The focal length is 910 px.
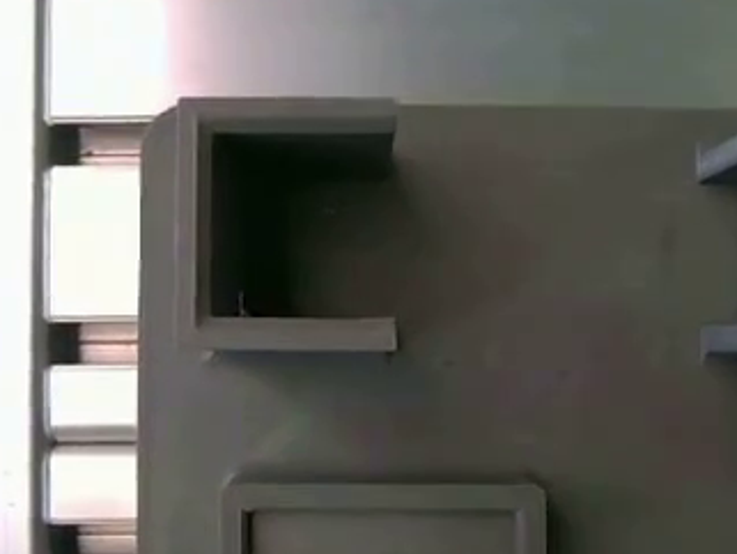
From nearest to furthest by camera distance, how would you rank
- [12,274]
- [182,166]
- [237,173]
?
[182,166], [237,173], [12,274]

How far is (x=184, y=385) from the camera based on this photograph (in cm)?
17.3

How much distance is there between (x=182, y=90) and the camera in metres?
0.182

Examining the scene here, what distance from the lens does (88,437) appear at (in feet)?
0.587

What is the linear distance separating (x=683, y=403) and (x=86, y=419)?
116 mm

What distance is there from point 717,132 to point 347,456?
0.313ft

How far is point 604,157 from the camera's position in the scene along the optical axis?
177 millimetres

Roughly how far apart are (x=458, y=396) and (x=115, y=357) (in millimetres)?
69

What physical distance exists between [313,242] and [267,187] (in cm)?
1.4

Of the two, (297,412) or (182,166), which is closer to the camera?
(182,166)

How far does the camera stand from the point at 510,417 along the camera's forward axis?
173 mm

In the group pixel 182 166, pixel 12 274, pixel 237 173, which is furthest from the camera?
pixel 12 274

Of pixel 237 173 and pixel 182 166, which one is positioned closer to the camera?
pixel 182 166

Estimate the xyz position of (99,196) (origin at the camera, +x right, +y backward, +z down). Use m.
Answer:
(-0.054, -0.181, -0.016)

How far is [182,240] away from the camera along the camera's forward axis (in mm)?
136

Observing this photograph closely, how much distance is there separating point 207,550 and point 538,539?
0.202ft

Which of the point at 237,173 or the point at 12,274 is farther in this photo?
the point at 12,274

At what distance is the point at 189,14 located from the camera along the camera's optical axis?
0.184 meters

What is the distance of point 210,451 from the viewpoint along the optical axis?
172 millimetres

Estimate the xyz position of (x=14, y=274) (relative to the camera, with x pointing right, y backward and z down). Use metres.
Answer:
(-0.071, -0.180, 0.000)

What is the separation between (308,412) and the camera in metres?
0.173

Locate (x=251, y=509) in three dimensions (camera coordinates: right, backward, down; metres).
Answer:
(-0.021, -0.161, 0.041)

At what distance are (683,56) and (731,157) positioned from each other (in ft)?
0.107
